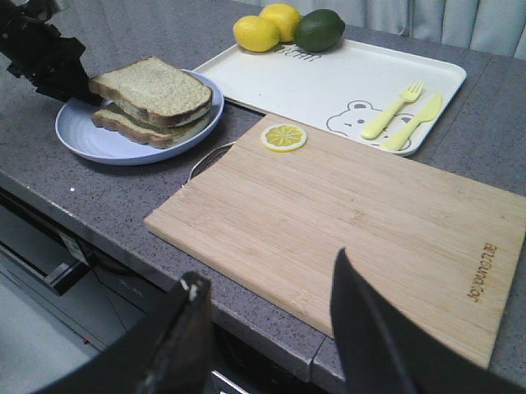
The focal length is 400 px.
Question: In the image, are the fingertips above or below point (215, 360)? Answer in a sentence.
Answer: The fingertips appear above point (215, 360) in the image.

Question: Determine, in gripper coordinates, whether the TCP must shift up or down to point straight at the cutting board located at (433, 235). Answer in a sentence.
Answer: Move down.

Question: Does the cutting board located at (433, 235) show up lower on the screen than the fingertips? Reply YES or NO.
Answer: NO.

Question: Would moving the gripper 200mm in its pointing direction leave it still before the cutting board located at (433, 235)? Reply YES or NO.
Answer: YES

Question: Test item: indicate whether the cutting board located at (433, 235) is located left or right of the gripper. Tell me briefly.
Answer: Easy: right.

